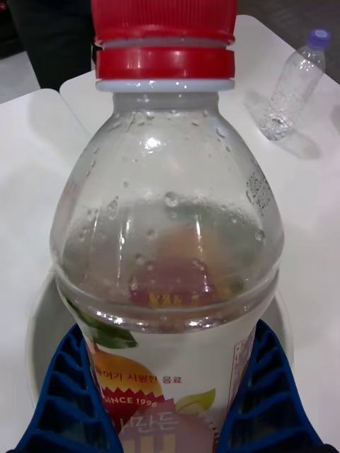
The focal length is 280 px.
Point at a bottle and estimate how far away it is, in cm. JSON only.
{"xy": [302, 71], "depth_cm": 47.2}
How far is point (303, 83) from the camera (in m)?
0.487
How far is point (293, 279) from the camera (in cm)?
47.8
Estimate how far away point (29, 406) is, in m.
0.385
